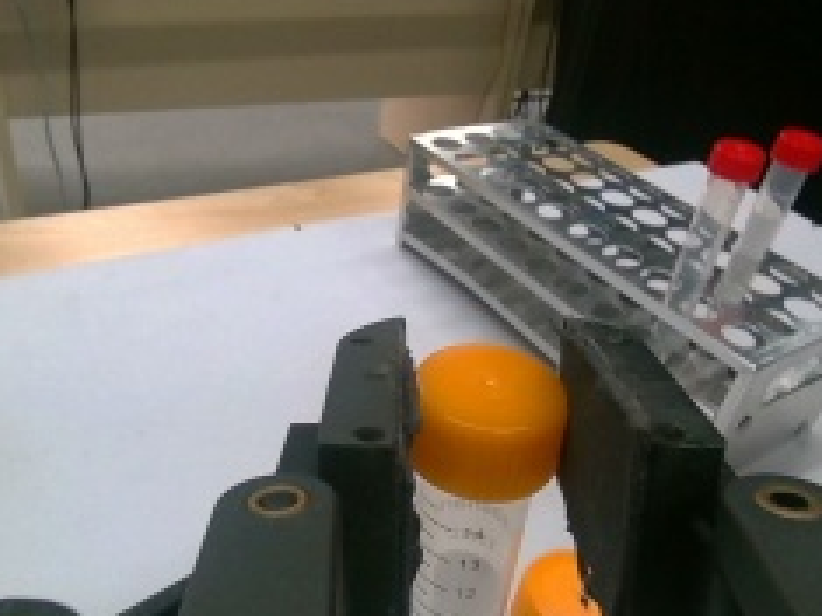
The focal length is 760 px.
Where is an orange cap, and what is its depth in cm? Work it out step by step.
Location: (484, 449)
Endpoints: (422, 419), (562, 427)
Size in pixels = √((562 - 422)² + (427 - 419)²) = 140 px
True size ≈ 1.7 cm
Depth = focal length · true size / size in pixels = 760 · 1.7 / 140 = 9.2 cm
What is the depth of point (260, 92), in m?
1.62
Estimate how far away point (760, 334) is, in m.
0.32
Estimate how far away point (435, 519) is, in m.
0.10
